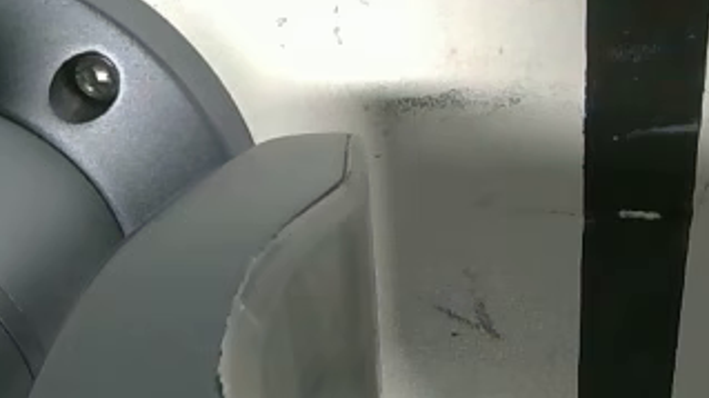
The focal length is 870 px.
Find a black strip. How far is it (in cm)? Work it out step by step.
Pixel: (647, 90)
Opposite edges: (585, 86), (703, 97)
Size in pixels = √((703 − 585)² + (97 − 86)²) = 119 px
Real size ≈ 2.0 cm
Depth = focal length × real size ÷ size in pixels = 870 × 2.0 ÷ 119 = 14.6 cm
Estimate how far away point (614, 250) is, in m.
0.171
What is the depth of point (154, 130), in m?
0.160
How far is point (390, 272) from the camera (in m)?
0.186
